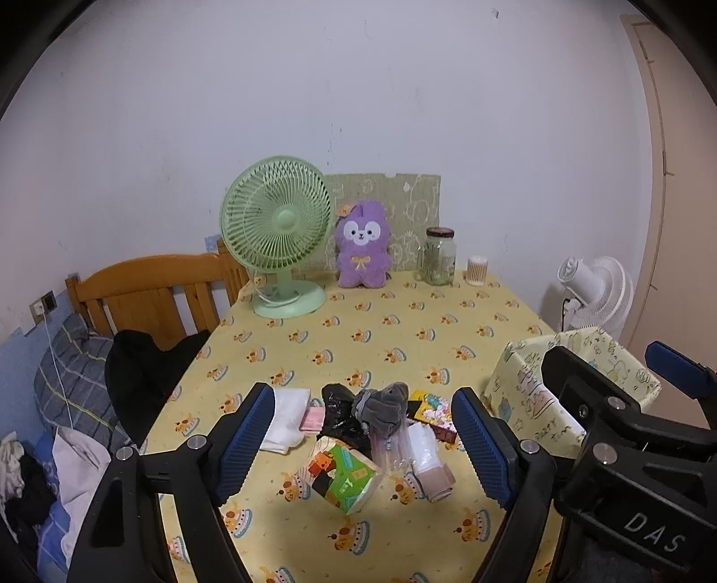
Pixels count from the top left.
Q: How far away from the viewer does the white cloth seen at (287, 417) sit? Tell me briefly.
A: Somewhere near 28.4 centimetres.
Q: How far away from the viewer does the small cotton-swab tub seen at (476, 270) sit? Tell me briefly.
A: Somewhere near 66.6 centimetres.
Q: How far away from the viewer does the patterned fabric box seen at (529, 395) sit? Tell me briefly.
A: Somewhere near 23.1 centimetres.
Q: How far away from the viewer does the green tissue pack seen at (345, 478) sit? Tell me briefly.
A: Somewhere near 21.9 centimetres.
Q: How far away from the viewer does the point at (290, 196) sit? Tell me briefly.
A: Somewhere near 43.5 centimetres.
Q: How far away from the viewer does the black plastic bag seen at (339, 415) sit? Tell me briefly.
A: Somewhere near 29.0 centimetres.
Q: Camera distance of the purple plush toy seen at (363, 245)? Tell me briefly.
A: 64.4 centimetres from the camera.
